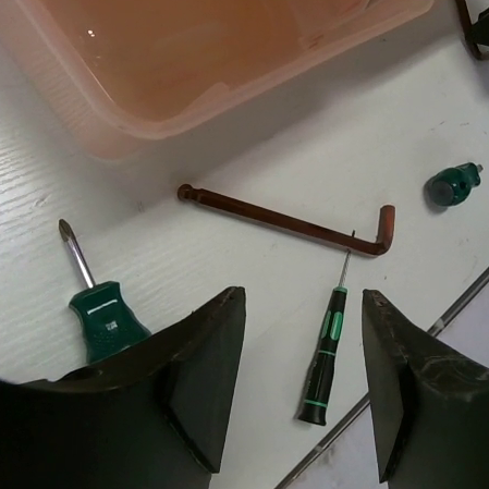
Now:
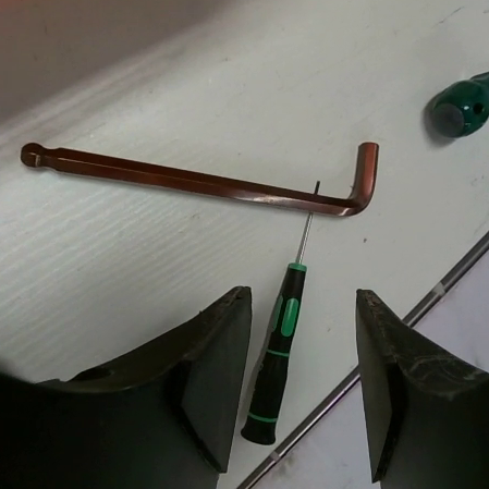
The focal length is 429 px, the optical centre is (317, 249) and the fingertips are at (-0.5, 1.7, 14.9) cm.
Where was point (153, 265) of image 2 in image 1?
[245, 278]
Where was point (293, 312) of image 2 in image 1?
[338, 322]
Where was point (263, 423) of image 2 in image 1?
[318, 406]
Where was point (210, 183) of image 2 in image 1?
[285, 220]
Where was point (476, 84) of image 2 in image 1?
[460, 170]
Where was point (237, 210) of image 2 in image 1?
[301, 244]
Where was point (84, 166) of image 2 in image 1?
[213, 200]
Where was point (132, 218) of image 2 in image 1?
[235, 242]
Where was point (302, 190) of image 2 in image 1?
[343, 233]
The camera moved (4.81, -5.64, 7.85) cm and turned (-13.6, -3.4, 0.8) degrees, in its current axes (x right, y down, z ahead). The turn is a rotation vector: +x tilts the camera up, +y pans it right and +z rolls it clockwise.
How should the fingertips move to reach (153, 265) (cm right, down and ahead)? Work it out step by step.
Match in image 1: (245, 278)
Lens distortion: small
Corrected for the turn = (245, 278) rotated by (13.6, 3.4, -0.8) degrees = (270, 176)
Parallax in x = 270 - 153 = 117 px
Pixels from centre = 270 - 317 = -47 px
Depth = (focal length × move right - pixels from centre × move ahead) / parallax = (429 × 4.81 - (-47) × 7.85) / 117 = (2063.49 - (-368.95)) / 117 = 2432.44 / 117 = 20.8 cm
Right of the camera = (x - centre x) × depth / focal length = (153 - 317) × 20.8 / 429 = -8.0 cm
Down from the camera = (y - centre y) × depth / focal length = (265 - 249) × 20.8 / 429 = 0.8 cm
From the fingertips = (right, down, depth) - fingertips = (-8.0, 0.8, 20.8) - (-0.5, 1.7, 14.9) = (-7.5, -0.9, 5.9) cm
Between the fingers? no
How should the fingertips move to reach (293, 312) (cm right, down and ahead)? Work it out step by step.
Match in image 1: (338, 322)
Lens distortion: small
Corrected for the turn = (338, 322) rotated by (13.6, 3.4, -0.8) degrees = (364, 219)
Parallax in y = 219 - 312 = -93 px
Pixels from centre = 219 - 249 = -30 px
Depth = (focal length × move down - pixels from centre × move ahead) / parallax = (429 × (-5.64) - (-30) × 7.85) / (-93) = (-2419.56 - (-235.5)) / (-93) = -2184.06 / (-93) = 23.5 cm
Right of the camera = (x - centre x) × depth / focal length = (293 - 317) × 23.5 / 429 = -1.3 cm
Down from the camera = (y - centre y) × depth / focal length = (312 - 249) × 23.5 / 429 = 3.5 cm
From the fingertips = (right, down, depth) - fingertips = (-1.3, 3.5, 23.5) - (-0.5, 1.7, 14.9) = (-0.8, 1.8, 8.6) cm
Between the fingers? no
